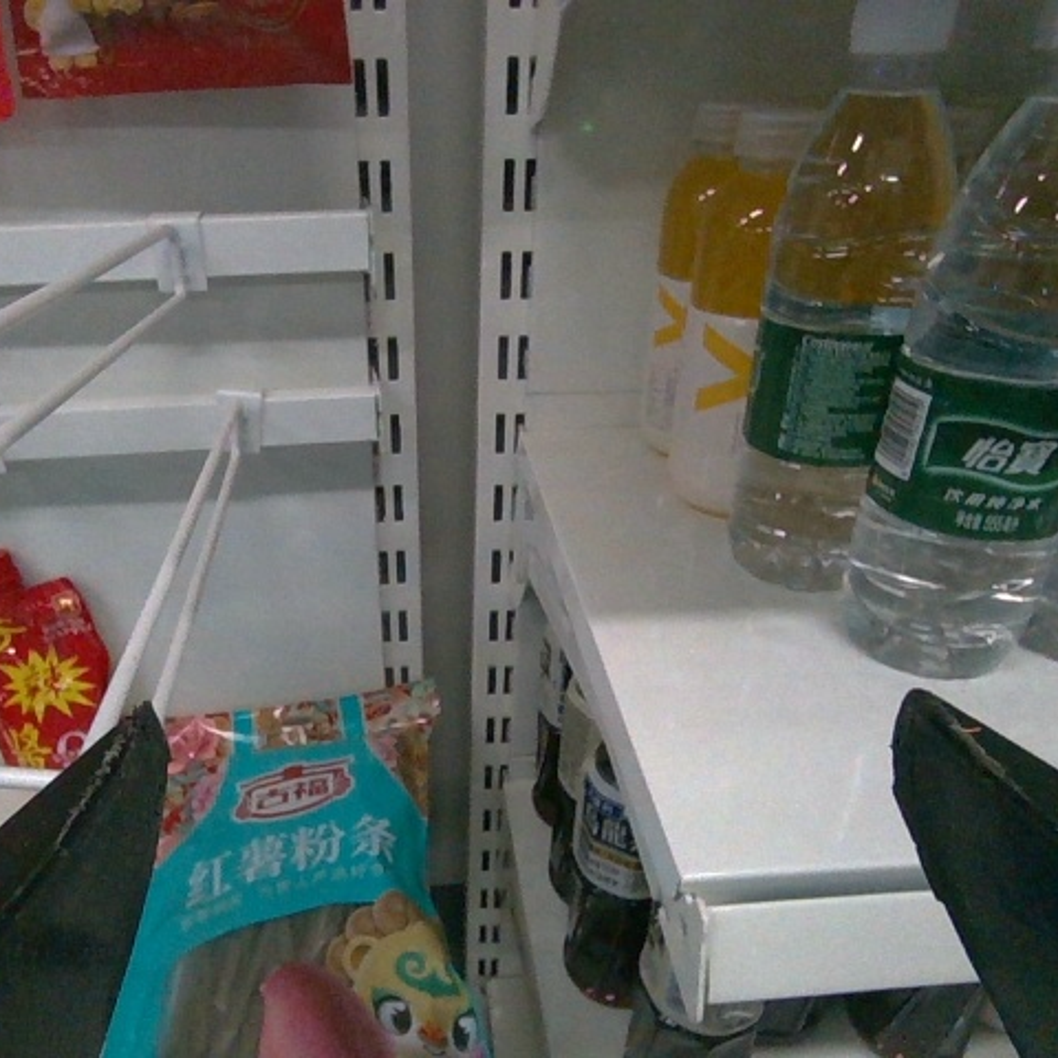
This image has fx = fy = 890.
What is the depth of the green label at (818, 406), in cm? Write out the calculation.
Real size ≈ 5.3 cm
Endpoints: (810, 464), (830, 333)
Apparent size = √((830 - 810)² + (464 - 333)²) = 133 px
Distance from the camera = focal length × real size / apparent size = 890 × 5.3 / 133 = 35.5 cm
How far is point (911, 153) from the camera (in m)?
0.308
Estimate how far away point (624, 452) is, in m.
0.520
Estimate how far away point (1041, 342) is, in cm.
26.8
